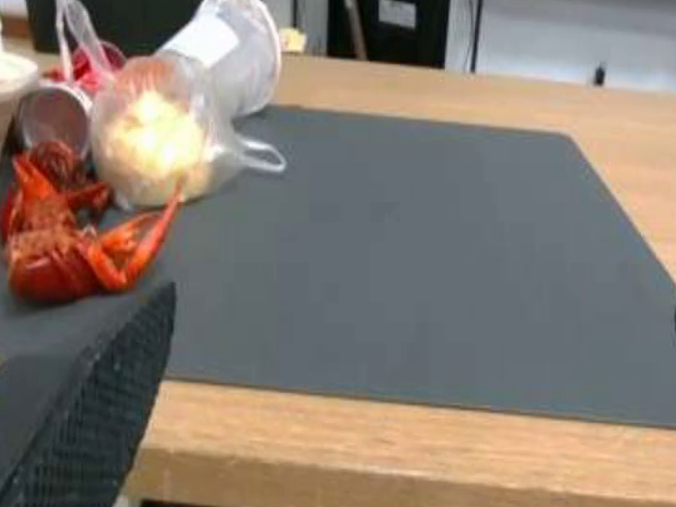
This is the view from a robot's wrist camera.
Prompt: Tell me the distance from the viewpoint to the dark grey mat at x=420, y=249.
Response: ~36.3 cm.

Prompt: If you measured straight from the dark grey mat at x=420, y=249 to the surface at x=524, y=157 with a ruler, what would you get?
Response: ~19.8 cm.

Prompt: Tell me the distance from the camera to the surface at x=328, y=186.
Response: ~44.1 cm.

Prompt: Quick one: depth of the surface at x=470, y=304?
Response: ~31.3 cm.

